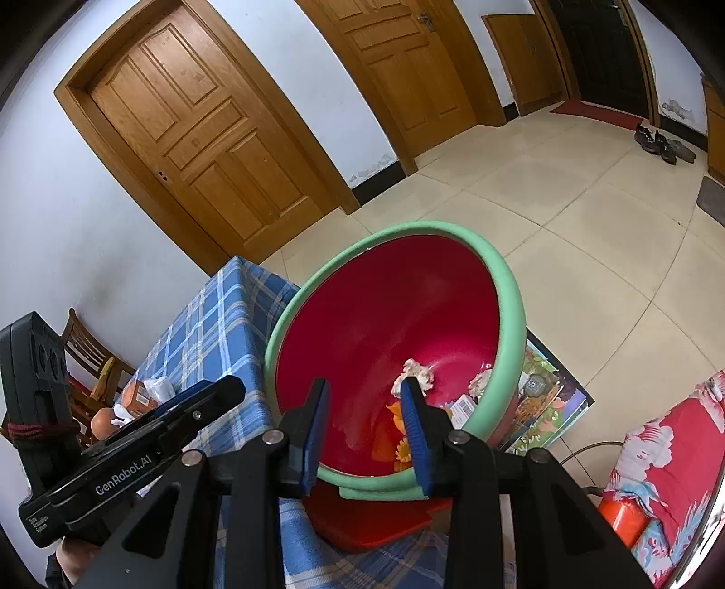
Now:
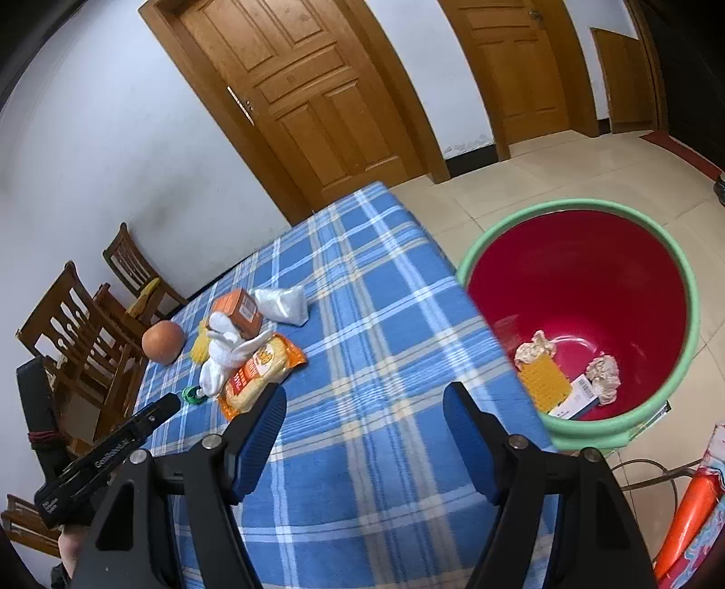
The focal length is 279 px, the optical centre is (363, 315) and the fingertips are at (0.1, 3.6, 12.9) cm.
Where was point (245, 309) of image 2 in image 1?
[141, 397]
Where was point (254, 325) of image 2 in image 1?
[150, 407]
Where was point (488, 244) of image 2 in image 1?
[300, 305]
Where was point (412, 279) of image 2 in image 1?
[224, 360]
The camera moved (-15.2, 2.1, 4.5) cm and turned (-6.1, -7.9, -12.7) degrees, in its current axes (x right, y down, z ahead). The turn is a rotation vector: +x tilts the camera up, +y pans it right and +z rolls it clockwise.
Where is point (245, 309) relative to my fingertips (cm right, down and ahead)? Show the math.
In image 1: (141, 397)
Lens distortion: too large to triangulate
Estimated depth ≈ 28.7 cm
Right of the camera ≈ -12.9 cm
Down from the camera ≈ -0.6 cm
From the fingertips = (right, down, depth) - fingertips = (-12.9, -0.6, 28.7) - (0.1, 3.6, 12.9) = (-13.0, -4.2, 15.8) cm
Is that point where the fingertips would close? no
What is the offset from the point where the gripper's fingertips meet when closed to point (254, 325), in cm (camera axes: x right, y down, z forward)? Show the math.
In image 1: (150, 407)
Lens distortion: too large to triangulate
Estimated depth ≈ 29.4 cm
Right of the camera ≈ -12.1 cm
Down from the camera ≈ 1.2 cm
From the fingertips = (right, down, depth) - fingertips = (-12.1, 1.2, 29.4) - (0.1, 3.6, 12.9) = (-12.2, -2.4, 16.5) cm
Is that point where the fingertips would close? no
